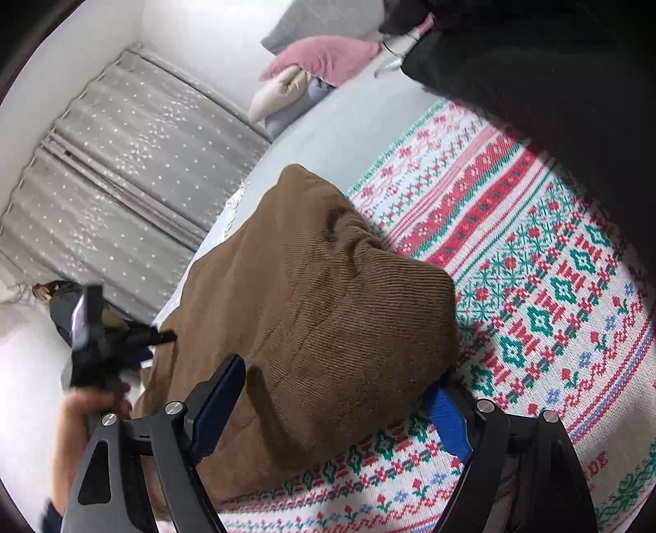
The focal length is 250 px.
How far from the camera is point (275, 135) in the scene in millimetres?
1382

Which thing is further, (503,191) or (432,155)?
(432,155)

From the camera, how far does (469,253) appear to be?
0.396 feet

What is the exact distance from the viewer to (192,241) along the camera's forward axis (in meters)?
1.869

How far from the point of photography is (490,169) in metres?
0.129

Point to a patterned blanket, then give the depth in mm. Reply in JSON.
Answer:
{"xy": [532, 253], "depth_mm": 93}

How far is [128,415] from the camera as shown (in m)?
0.184

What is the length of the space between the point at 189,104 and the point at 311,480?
8.557 feet

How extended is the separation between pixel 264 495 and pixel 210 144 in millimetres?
2399

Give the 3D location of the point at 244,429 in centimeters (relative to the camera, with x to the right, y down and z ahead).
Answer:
(-4.2, 7.1, 10.8)

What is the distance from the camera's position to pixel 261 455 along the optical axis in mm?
100

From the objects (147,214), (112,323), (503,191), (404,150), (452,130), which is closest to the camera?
(503,191)

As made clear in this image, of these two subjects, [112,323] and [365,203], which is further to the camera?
[112,323]

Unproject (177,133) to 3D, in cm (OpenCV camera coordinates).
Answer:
(-131.1, -133.3, 159.8)

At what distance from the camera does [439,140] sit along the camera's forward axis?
7.15 inches

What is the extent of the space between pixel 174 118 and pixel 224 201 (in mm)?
966

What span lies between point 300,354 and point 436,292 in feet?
0.186

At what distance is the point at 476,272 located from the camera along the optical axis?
114mm
